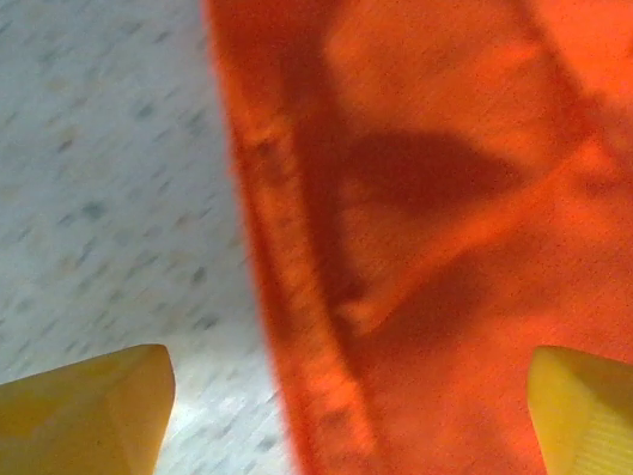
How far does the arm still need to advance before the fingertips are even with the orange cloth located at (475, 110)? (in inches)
1.7 in
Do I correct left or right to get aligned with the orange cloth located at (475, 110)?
right
